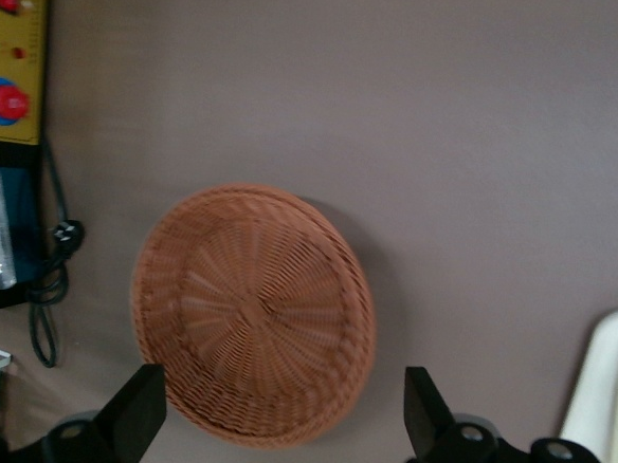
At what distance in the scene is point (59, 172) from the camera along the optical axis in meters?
0.588

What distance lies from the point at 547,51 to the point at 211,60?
0.364 metres

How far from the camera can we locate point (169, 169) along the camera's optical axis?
0.529 m

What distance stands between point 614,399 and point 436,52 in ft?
1.242

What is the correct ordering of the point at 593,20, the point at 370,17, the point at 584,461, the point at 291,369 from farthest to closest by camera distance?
the point at 291,369
the point at 370,17
the point at 593,20
the point at 584,461

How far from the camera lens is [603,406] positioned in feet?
1.265

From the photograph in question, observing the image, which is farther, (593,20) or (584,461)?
(593,20)

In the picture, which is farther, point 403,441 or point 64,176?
point 64,176

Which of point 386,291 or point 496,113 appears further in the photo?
point 386,291

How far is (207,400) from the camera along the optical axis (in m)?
0.494

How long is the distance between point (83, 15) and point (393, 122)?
1.464ft

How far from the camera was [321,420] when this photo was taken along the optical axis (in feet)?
1.408

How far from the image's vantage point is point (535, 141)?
1.280 feet

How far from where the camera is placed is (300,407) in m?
0.460

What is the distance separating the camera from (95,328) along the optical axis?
0.592 metres

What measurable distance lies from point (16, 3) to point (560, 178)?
2.168 ft

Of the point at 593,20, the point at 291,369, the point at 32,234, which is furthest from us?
the point at 32,234

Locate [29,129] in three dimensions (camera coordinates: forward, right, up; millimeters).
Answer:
(556, -377, 138)

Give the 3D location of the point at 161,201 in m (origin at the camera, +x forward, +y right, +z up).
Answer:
(0.537, -0.192, 0.039)

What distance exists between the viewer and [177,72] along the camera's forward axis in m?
0.513

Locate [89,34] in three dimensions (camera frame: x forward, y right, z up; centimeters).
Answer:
(55.2, -29.5, 26.5)

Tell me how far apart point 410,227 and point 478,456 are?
1.149 ft

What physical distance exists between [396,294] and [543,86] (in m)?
0.251
